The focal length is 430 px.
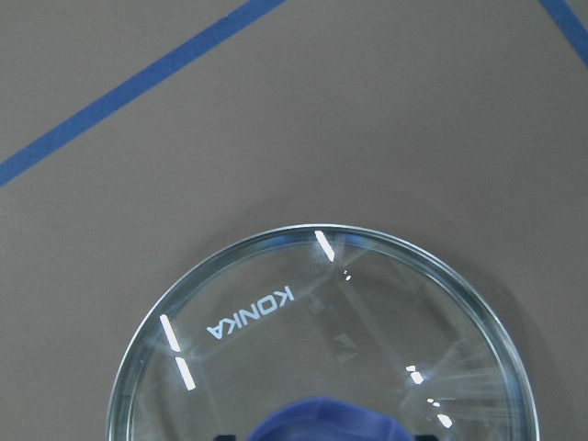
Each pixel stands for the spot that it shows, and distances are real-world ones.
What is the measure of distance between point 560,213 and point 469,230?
44mm

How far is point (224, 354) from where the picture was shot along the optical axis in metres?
0.202

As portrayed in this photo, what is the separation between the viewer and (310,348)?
0.202 m

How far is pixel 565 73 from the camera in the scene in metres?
0.204

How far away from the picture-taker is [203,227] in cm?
20.8

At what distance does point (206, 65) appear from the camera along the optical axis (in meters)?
0.211

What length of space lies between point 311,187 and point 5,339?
169 millimetres

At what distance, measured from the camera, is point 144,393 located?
0.655 feet

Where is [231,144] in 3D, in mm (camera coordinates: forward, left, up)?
(209, 30, 38)

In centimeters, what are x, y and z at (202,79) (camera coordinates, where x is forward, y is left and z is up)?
(21.1, 4.5, 7.1)

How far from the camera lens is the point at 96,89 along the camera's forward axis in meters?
0.213

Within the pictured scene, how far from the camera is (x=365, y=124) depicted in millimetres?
207

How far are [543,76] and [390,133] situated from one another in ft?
0.258

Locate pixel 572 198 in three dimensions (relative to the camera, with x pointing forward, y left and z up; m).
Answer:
(0.202, -0.132, 0.011)

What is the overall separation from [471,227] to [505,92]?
6.7 cm

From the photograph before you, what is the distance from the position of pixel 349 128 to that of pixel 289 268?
0.242 ft

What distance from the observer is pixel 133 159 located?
21.1cm

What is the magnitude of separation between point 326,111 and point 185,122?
0.229ft
